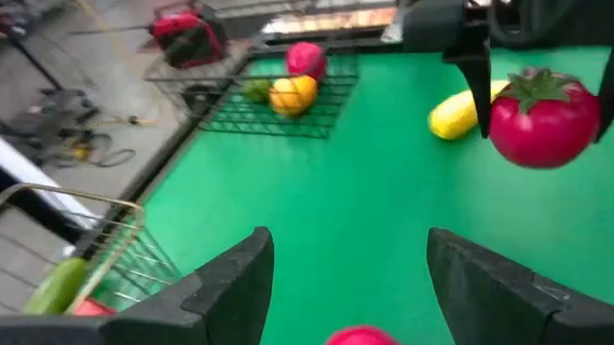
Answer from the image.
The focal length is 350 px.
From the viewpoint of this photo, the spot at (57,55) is 3677 millimetres away.
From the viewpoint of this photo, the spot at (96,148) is 2452 millimetres away.
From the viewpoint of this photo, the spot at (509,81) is 239 millimetres away.
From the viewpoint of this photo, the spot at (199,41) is 2699 millimetres away.
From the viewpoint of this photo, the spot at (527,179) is 351 millimetres away.
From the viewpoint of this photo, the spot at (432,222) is 349 millimetres away.
